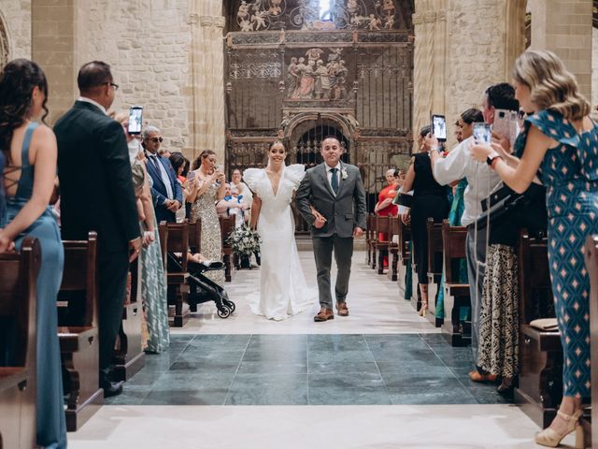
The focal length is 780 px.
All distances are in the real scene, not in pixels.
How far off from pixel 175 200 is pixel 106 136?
3048 millimetres

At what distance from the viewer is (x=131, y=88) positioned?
16.8m

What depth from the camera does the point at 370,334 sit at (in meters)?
6.72

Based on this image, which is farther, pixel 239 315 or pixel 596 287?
pixel 239 315

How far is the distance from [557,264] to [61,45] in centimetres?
848

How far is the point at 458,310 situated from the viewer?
6.20m

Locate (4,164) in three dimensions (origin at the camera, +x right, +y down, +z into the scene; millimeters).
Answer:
(-1214, -248, 3199)

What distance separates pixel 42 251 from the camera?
3.25 metres

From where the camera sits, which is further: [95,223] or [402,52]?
[402,52]

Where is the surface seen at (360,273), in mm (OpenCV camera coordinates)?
(994, 796, 12609)

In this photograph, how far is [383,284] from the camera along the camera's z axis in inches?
427

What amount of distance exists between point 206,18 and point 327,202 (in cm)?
1050

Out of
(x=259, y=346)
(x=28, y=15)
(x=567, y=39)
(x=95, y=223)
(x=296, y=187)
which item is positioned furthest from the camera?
(x=28, y=15)

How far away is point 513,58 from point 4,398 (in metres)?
14.6

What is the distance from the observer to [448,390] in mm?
4711

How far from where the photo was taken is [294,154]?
1948 cm

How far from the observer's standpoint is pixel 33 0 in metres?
10.2

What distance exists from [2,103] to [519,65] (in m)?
2.27

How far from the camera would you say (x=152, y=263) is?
227 inches

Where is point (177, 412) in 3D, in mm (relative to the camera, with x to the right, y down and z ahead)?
(-659, 1026, 4230)

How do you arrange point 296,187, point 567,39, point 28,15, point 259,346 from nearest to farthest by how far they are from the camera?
point 259,346 < point 296,187 < point 567,39 < point 28,15

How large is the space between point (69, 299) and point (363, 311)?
167 inches

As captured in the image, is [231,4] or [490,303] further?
[231,4]
